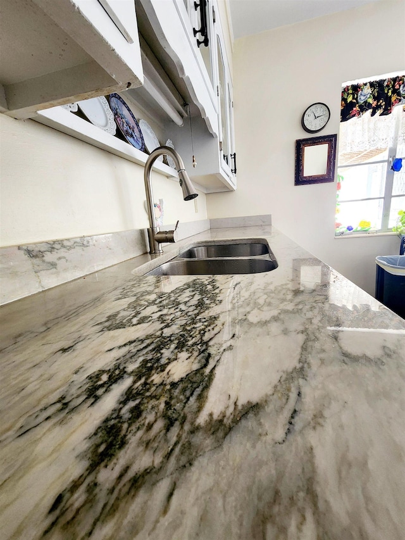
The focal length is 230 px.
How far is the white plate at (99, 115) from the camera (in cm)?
72.2
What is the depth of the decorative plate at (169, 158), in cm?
128.0
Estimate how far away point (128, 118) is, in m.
0.865
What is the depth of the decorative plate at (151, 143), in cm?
107.2
